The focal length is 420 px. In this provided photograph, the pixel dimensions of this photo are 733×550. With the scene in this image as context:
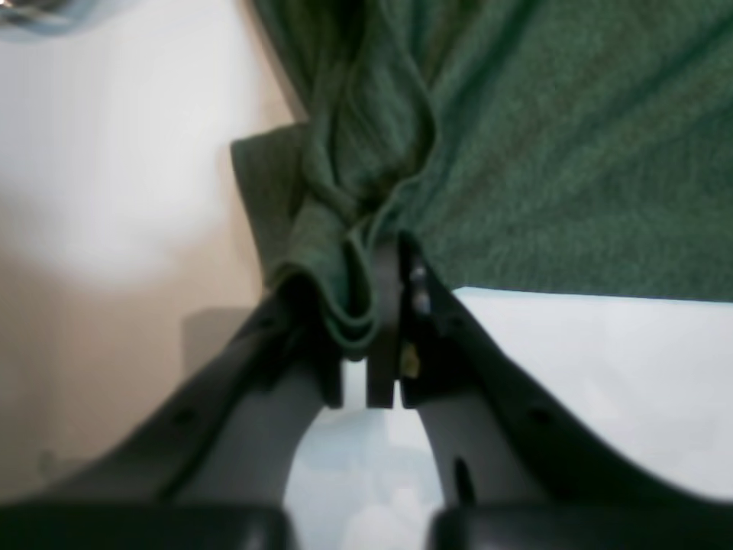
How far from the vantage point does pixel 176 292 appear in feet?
0.500

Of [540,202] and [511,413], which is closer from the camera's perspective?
[511,413]

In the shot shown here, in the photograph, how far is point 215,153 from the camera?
0.144 metres

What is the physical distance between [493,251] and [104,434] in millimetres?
164

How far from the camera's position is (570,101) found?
0.437ft

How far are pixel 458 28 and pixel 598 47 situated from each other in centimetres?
4.6

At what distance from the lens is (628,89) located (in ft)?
0.435

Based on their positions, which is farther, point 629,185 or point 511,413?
point 629,185

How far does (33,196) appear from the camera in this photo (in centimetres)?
14.7

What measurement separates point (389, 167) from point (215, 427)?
0.087m

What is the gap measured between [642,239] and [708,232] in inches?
0.96

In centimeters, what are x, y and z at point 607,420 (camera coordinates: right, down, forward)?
(9.5, 5.7, 16.2)

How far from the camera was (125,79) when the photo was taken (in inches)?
5.53

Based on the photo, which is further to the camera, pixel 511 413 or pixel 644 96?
pixel 644 96

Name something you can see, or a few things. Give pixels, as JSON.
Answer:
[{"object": "cloth", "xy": [337, 251]}]

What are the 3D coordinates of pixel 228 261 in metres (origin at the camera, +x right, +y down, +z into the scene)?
(-0.050, -0.005, 0.150)

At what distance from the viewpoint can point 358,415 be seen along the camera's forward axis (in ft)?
0.520

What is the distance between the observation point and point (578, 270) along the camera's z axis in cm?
14.3
